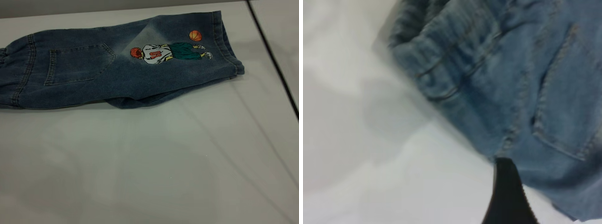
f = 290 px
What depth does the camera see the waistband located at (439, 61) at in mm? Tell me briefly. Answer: About 172 mm from the camera.
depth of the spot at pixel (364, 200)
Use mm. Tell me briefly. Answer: 191 mm, roughly.
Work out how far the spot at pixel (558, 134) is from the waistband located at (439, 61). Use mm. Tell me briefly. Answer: Best guess: 166 mm.
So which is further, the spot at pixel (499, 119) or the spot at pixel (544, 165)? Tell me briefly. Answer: I think the spot at pixel (544, 165).
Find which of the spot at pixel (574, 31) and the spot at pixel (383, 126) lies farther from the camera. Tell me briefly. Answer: It's the spot at pixel (574, 31).
